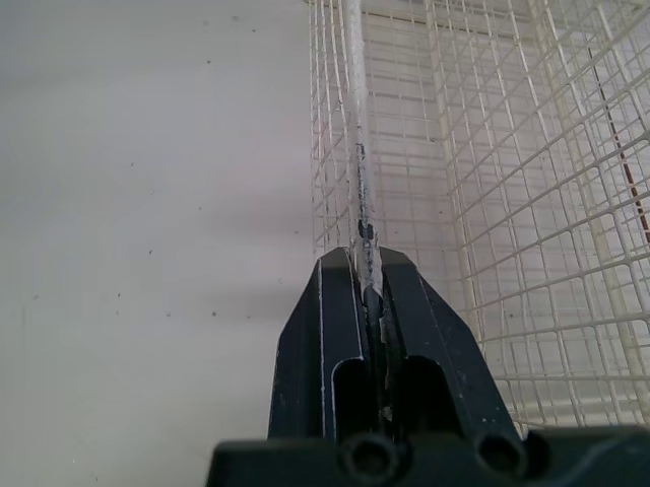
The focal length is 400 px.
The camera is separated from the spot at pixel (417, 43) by 24.8cm.
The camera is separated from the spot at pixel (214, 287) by 17.5cm.
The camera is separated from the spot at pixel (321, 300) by 7.2cm.
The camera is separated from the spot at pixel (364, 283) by 7.4cm.
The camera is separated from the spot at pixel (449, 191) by 22.0cm.
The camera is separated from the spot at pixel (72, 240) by 16.7cm.
